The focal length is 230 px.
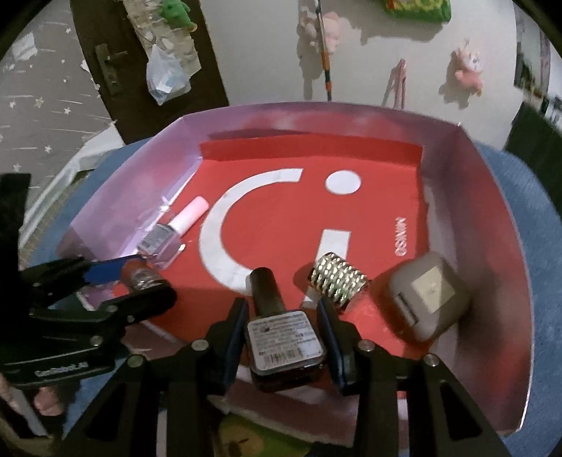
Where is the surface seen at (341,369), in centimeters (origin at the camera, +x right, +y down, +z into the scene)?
(2.2, 5.0, 6.7)

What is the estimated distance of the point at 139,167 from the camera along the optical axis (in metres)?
0.209

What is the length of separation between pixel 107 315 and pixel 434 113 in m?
1.426

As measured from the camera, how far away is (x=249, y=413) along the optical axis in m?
0.068

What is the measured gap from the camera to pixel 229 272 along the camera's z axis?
16.2 cm

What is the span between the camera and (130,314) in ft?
0.335

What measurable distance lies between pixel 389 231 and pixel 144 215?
24.8 centimetres

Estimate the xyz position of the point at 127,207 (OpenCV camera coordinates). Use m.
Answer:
(-0.167, -0.027, 0.202)

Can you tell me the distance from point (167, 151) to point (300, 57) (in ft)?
3.736

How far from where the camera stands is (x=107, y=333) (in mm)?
79

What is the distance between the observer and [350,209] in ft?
0.589

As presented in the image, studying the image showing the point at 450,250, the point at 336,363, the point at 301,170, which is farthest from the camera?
the point at 301,170

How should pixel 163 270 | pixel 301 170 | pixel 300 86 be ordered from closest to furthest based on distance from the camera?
pixel 163 270 → pixel 301 170 → pixel 300 86

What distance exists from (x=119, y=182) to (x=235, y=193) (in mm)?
130

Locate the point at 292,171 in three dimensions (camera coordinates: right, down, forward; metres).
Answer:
(0.012, -0.059, 0.226)

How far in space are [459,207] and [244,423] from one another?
0.203m

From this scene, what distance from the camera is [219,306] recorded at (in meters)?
0.144

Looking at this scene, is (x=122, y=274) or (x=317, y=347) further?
(x=122, y=274)

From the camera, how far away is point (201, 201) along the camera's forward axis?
204 mm

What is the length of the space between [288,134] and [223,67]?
1352 mm

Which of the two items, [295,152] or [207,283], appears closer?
[207,283]

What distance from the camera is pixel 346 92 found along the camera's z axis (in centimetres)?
103.3
